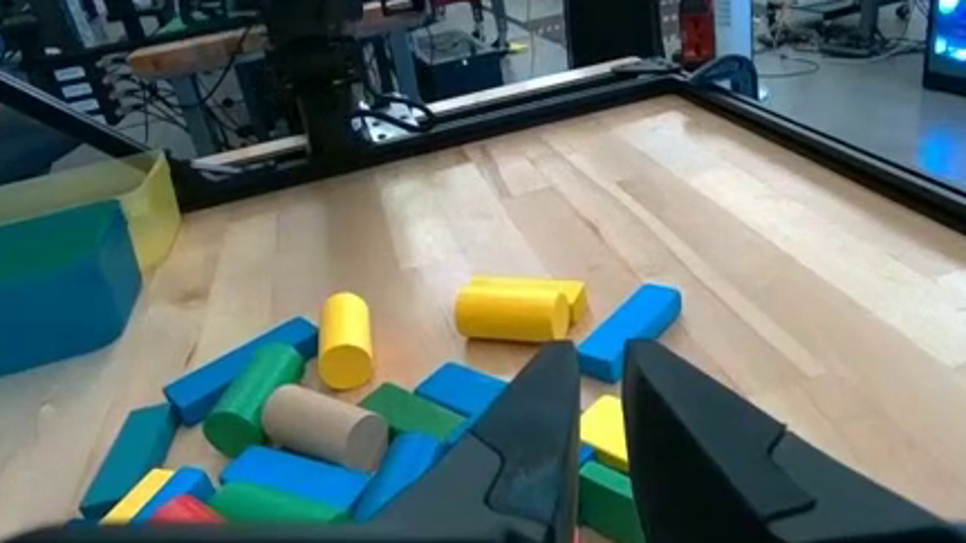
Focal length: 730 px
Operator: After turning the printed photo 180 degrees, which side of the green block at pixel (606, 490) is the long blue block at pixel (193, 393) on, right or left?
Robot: right
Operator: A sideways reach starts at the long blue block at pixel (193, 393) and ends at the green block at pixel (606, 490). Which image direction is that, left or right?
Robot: right
